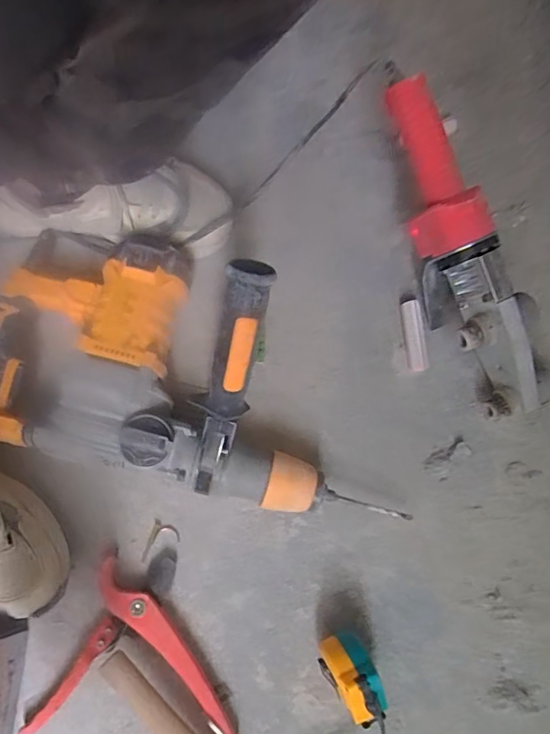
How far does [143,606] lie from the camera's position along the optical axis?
43.5 centimetres

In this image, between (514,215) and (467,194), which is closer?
(467,194)

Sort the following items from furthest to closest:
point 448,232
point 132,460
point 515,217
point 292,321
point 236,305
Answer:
point 515,217, point 292,321, point 448,232, point 132,460, point 236,305

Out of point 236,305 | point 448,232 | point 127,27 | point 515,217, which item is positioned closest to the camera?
point 127,27

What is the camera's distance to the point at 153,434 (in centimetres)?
42.8

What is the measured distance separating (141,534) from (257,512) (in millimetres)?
123

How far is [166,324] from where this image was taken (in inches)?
19.38

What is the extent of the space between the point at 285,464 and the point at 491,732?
1.075ft

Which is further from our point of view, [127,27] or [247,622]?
[247,622]

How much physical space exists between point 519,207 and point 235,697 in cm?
63.0

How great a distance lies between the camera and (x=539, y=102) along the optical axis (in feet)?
2.157

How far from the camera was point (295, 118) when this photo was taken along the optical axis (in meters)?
0.680

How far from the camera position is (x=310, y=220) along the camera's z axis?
63.5 cm

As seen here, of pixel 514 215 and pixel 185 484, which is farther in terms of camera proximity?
pixel 514 215

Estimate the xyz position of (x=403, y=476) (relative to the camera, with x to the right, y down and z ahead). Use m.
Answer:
(0.135, 0.119, 0.522)

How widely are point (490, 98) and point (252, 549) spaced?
2.122 feet

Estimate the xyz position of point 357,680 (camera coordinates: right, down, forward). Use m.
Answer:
(0.070, 0.266, 0.392)

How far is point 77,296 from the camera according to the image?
0.491 meters

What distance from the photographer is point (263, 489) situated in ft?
1.489

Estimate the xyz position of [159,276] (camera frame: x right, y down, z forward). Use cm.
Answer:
(-11.6, -8.6, 48.8)

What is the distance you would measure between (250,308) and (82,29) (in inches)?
7.52

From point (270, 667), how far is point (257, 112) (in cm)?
64.3

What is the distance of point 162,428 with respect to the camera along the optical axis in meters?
0.436
